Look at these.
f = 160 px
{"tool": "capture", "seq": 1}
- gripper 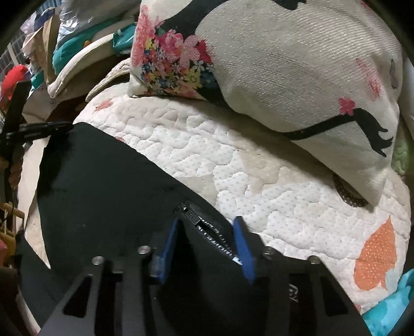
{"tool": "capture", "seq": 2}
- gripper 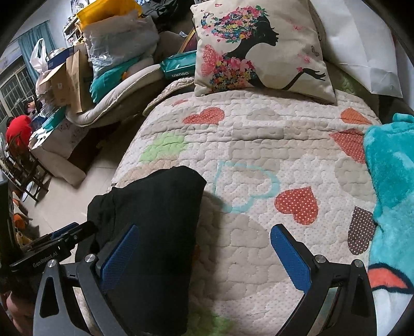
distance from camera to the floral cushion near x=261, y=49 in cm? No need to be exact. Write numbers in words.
twenty-six centimetres

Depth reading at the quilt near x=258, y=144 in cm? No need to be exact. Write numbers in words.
twenty-six centimetres

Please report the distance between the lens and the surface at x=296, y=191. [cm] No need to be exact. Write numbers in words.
twenty centimetres

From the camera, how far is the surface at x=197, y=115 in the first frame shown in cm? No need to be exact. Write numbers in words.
seventeen centimetres

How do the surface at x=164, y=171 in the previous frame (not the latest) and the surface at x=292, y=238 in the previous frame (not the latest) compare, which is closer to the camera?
the surface at x=292, y=238 in the previous frame (not the latest)

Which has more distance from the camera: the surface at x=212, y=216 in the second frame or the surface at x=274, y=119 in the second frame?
the surface at x=274, y=119 in the second frame

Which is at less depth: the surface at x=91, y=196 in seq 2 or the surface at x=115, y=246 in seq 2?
the surface at x=115, y=246 in seq 2

